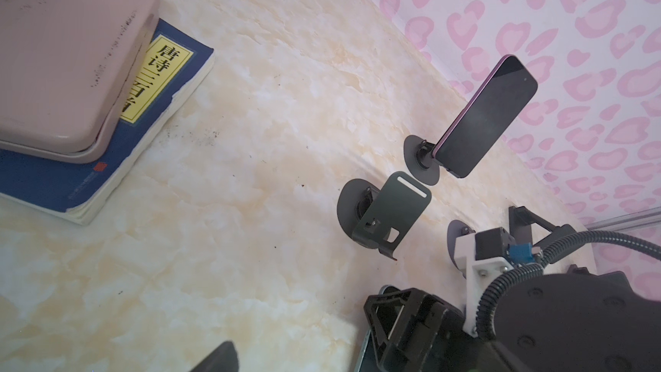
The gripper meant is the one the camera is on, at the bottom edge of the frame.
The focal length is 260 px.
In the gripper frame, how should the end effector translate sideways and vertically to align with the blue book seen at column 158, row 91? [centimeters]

Left: 16.8 cm, then up: 7.4 cm.

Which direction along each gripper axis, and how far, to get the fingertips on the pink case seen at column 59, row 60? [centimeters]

Left: 19.3 cm, then up: 9.5 cm, then forward: 13.2 cm.

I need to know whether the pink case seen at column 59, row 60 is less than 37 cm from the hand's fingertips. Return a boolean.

True

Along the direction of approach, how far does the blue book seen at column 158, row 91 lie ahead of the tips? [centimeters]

Approximately 18.1 cm.

